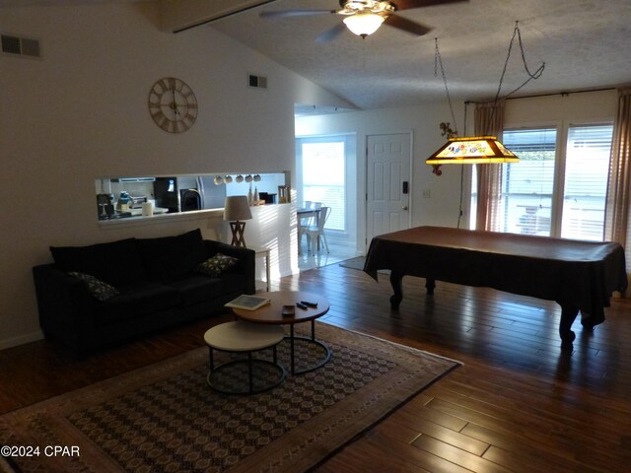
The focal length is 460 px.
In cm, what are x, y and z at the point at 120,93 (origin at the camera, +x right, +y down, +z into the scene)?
(-193, -142, 455)

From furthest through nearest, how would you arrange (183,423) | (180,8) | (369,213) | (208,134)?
(369,213) → (208,134) → (180,8) → (183,423)

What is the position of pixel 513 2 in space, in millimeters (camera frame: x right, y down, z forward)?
(1615, -1913, 3754)

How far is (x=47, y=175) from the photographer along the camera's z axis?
409cm

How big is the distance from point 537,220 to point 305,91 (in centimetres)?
355

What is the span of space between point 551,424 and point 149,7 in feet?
16.4

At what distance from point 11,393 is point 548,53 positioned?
217 inches

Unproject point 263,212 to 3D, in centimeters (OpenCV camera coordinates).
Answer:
(-69, -32, 610)

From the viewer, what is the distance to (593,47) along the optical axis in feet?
14.4

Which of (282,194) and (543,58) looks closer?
(543,58)

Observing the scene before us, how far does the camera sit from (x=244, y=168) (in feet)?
18.9

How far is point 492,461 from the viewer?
2.42 m

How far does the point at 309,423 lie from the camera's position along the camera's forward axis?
277 cm

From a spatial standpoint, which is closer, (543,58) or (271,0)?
(271,0)

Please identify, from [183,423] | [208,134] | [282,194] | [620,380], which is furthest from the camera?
[282,194]

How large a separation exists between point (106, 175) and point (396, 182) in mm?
4397

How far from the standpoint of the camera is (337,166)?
857 centimetres

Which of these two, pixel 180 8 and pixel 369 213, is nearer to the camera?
pixel 180 8

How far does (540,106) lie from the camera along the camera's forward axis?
5785 mm

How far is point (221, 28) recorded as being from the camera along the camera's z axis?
17.3 ft

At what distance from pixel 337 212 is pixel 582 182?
13.9 feet

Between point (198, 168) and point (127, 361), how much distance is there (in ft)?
7.89

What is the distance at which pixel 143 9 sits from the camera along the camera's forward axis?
4621 mm
